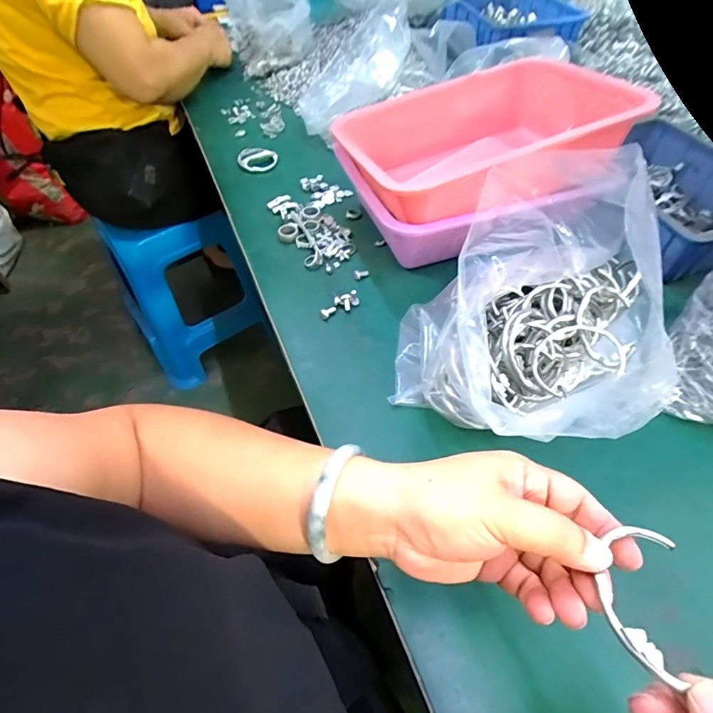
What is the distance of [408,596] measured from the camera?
11.74 inches

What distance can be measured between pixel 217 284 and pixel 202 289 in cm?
6.1

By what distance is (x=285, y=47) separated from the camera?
888mm

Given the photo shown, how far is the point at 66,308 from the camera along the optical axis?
1457 mm

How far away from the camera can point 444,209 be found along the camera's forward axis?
426mm

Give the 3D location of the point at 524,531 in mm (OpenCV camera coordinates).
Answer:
(78, 81, 194)

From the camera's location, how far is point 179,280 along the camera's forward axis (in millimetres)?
1533

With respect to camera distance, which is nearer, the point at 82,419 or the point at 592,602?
the point at 592,602

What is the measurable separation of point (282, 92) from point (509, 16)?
56.5cm

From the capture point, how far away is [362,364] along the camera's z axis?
423 millimetres

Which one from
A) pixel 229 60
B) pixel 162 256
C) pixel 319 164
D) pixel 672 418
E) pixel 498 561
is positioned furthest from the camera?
pixel 162 256

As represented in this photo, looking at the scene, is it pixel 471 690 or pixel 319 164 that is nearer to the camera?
pixel 471 690

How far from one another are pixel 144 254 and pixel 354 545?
0.984 metres

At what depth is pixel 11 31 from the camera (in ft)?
1.997

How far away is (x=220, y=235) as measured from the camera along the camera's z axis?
104.9 centimetres

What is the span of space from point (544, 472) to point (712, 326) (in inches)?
10.14

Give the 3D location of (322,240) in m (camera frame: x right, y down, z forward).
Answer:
(-0.043, -0.149, 0.536)

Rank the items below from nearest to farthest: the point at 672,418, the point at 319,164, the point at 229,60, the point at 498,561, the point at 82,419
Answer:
the point at 498,561 < the point at 82,419 < the point at 672,418 < the point at 319,164 < the point at 229,60

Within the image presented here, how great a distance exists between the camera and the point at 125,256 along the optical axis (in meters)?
1.027

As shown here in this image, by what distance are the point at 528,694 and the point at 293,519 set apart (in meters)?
0.190

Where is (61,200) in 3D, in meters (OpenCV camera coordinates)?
(-1.175, -0.622, 1.667)

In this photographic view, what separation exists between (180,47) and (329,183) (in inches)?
16.47
